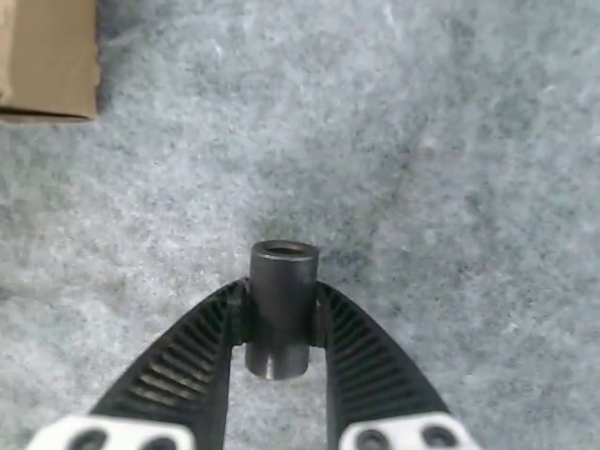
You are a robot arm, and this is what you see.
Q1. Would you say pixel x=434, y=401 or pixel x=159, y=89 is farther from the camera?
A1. Looks like pixel x=159, y=89.

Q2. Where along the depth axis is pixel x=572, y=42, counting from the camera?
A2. Roughly 117 mm from the viewpoint.

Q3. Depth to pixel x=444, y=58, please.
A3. 119 mm.

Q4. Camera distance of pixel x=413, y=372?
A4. Maybe 90 mm.

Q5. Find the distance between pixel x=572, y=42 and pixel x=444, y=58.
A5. It comes to 35 mm.

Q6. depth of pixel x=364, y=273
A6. Approximately 131 mm.

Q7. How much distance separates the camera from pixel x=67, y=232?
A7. 133 mm, roughly.

